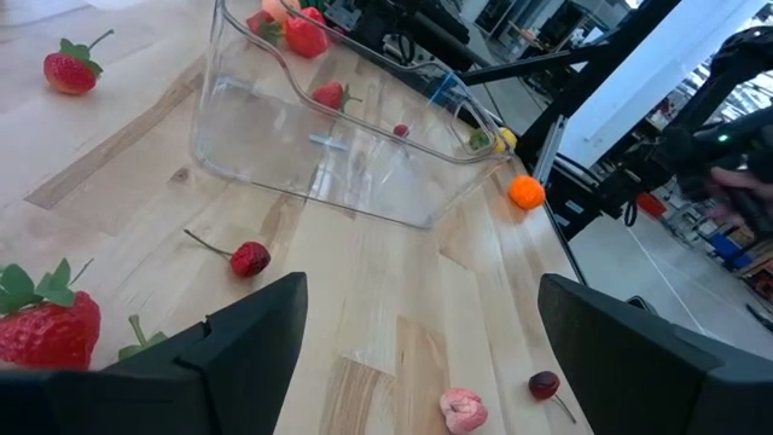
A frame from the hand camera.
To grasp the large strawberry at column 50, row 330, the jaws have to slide left.
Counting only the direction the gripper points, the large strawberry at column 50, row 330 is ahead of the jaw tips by 15 millimetres.
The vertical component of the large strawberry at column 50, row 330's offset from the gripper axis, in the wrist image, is 26 millimetres down.
